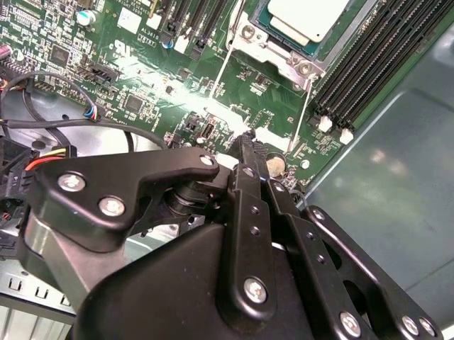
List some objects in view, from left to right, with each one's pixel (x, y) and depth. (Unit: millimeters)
- black cable: [17, 80], 195 mm
- black cable: [62, 139], 208 mm
- black cable: [104, 122], 213 mm
- black cable: [128, 136], 231 mm
- green motherboard: [156, 66], 199 mm

